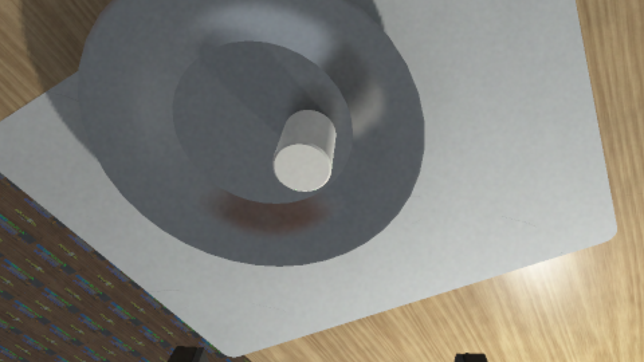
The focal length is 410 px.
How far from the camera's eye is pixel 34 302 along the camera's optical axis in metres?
1.82

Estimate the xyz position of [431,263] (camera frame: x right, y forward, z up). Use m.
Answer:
(0.086, 0.311, -0.065)

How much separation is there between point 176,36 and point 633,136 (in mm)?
270

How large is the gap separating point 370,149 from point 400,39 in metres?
0.07

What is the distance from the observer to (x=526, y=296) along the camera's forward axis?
1.063ft

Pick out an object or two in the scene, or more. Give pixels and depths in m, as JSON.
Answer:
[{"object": "cylinder", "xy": [305, 152], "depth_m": 0.214}, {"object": "plate", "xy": [226, 102], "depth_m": 0.247}]

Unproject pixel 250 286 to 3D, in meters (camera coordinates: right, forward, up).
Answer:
(-0.059, 0.342, -0.088)

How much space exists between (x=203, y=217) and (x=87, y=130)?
0.275 feet

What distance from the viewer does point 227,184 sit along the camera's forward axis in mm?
280

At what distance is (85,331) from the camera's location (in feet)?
6.30

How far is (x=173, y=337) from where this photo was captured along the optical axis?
1898mm

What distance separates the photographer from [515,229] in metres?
0.28

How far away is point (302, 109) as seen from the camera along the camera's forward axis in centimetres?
24.5

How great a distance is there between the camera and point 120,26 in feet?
0.69
